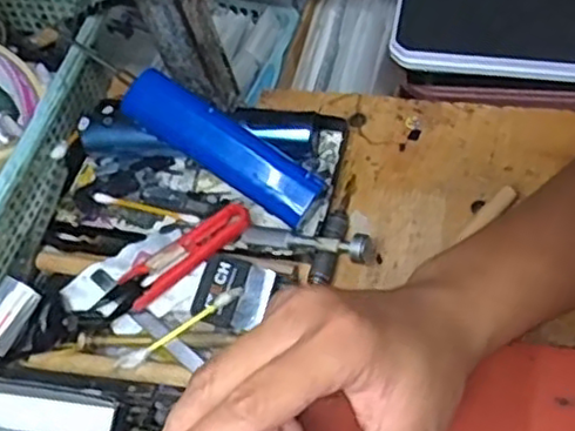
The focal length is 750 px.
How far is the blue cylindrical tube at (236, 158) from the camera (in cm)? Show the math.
Opposite edges: (129, 85), (315, 209)
True span ≈ 13.7 cm
Apparent span = √((315 − 129)² + (209 − 85)²) = 224 px
Depth = focal length × true span / apparent span = 750 × 13.7 / 224 = 45.9 cm
